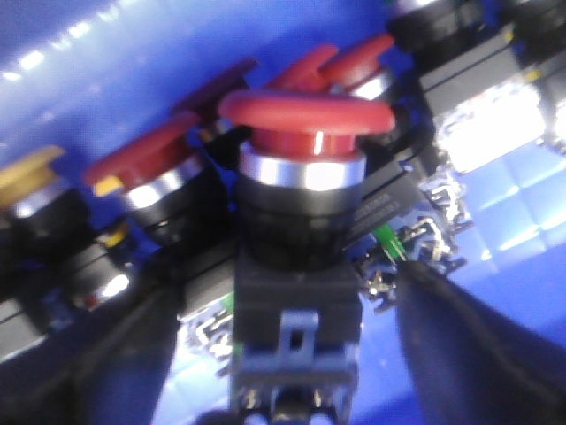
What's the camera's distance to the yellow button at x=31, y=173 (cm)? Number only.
15.2
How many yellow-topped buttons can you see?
One
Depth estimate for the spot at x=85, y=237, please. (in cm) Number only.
16.2
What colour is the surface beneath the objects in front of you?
Shiny blue
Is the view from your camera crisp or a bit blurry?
A bit blurry
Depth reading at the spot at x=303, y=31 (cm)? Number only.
17.2
